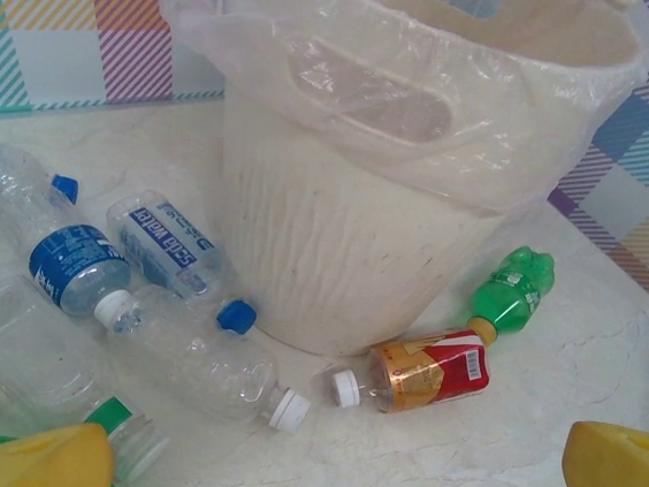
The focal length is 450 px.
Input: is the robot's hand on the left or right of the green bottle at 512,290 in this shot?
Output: left
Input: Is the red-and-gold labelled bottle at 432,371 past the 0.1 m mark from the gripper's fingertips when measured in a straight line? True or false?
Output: true
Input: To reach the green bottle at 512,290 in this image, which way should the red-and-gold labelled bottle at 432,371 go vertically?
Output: up
